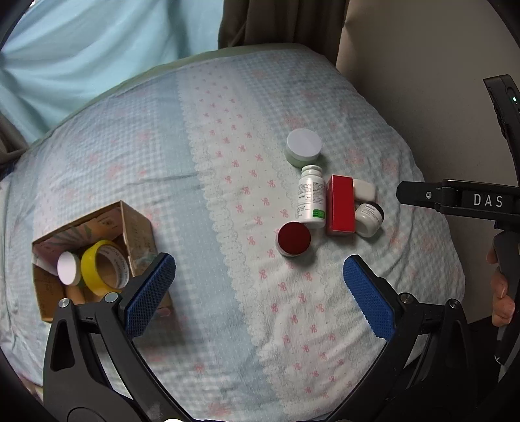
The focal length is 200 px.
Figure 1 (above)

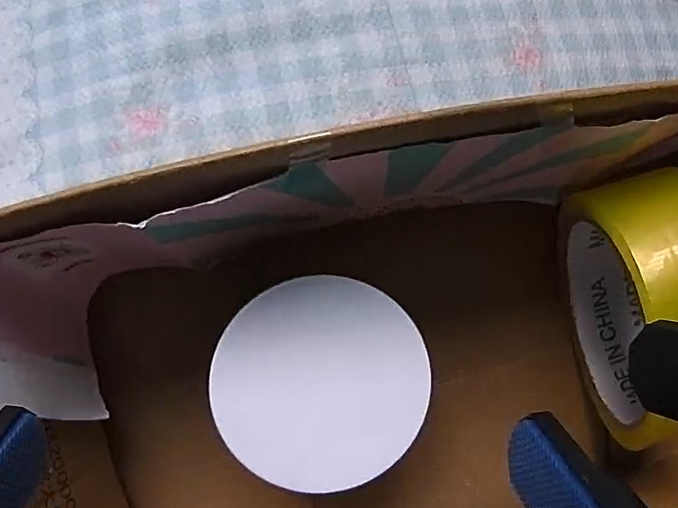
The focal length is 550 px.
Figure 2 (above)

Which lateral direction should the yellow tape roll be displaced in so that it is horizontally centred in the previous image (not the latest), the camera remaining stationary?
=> right
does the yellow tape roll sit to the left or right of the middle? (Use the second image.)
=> right
